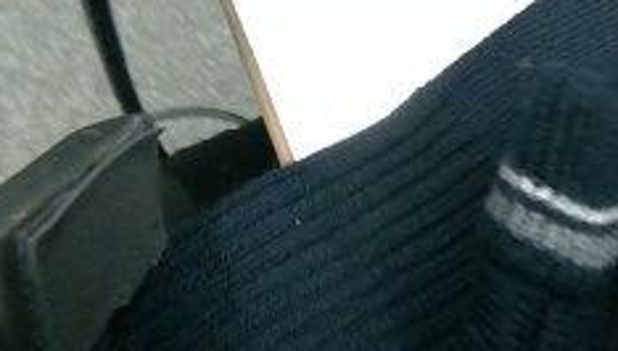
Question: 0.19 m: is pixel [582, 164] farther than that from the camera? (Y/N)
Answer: N

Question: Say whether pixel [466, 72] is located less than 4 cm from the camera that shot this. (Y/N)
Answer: N

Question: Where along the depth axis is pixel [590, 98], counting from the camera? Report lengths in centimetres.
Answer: 9.6 cm

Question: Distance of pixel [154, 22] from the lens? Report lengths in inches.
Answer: 37.1 in

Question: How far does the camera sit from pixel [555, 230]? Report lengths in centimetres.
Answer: 7.9 cm

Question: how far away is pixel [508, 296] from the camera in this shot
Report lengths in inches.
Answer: 3.2 in

